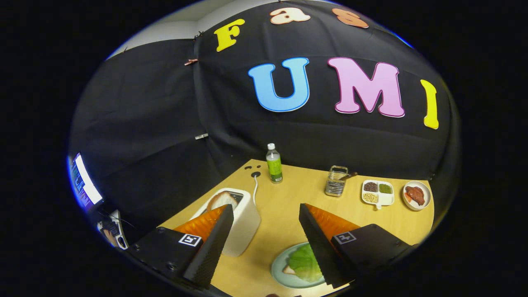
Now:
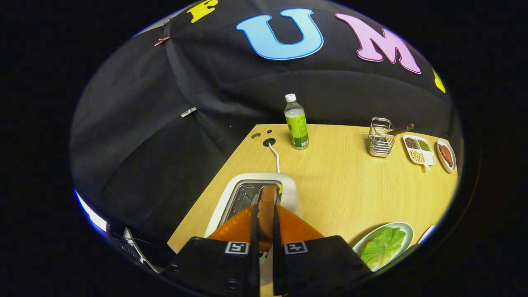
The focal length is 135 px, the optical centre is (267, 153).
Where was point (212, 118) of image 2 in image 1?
[218, 146]
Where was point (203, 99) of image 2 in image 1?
[215, 129]
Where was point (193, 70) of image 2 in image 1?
[212, 102]
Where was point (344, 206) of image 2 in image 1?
[287, 225]
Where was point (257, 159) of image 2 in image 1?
[242, 185]
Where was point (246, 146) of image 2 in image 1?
[238, 174]
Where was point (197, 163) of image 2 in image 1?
[198, 179]
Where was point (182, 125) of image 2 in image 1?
[194, 145]
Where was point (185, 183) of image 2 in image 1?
[184, 191]
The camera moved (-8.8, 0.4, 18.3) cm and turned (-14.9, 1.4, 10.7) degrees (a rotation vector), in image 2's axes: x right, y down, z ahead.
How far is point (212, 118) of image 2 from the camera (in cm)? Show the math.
Match in image 1: (218, 146)
Lens distortion: too large to triangulate
Depth ≈ 77.5 cm
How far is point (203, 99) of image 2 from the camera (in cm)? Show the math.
Match in image 1: (215, 129)
Lens distortion: too large to triangulate
Depth ≈ 67.9 cm
